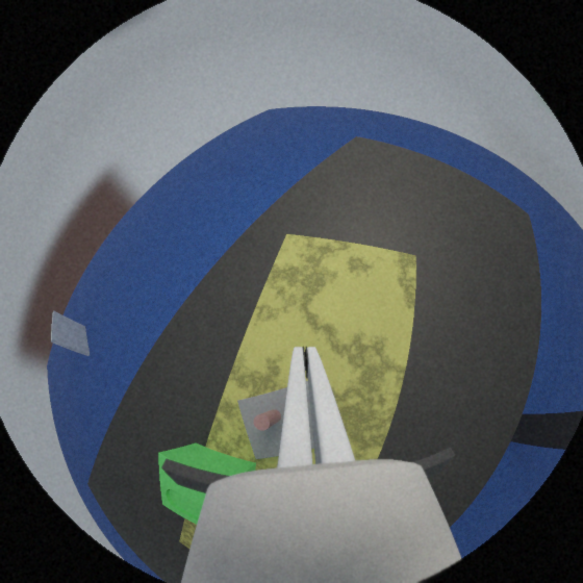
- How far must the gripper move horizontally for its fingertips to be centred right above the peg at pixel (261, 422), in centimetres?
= 7.6
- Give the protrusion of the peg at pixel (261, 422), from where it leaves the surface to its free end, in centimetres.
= 3.9
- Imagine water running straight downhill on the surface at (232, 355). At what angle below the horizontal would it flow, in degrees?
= 1
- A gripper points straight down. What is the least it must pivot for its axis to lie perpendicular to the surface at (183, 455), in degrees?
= 90
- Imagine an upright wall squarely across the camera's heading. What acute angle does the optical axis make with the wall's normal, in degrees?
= 61
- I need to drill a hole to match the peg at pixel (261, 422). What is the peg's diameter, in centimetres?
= 1.6
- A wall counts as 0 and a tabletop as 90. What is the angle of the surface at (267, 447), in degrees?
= 90
